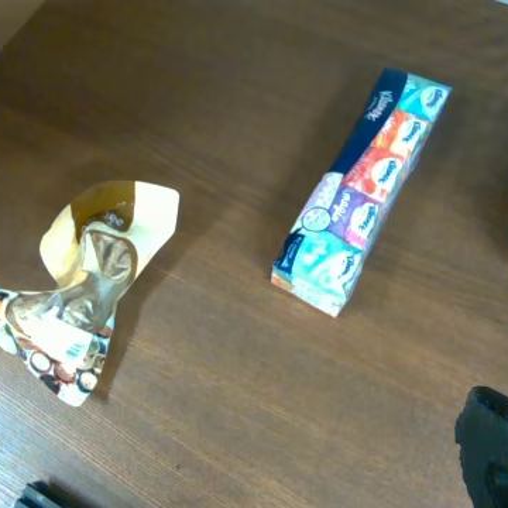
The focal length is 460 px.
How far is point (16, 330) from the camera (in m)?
0.407
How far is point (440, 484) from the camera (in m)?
0.385
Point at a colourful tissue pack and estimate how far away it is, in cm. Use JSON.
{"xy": [318, 267], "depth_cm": 39.8}
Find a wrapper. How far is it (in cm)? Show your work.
Pixel: (51, 326)
Edges: (15, 353), (157, 187)
Size in the image = √((157 − 15)² + (353 − 187)²) = 218 px
Physical size ≈ 19.8 cm
Depth = focal length × physical size ÷ size in the image = 460 × 19.8 ÷ 218 = 41.8 cm
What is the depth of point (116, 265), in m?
0.442
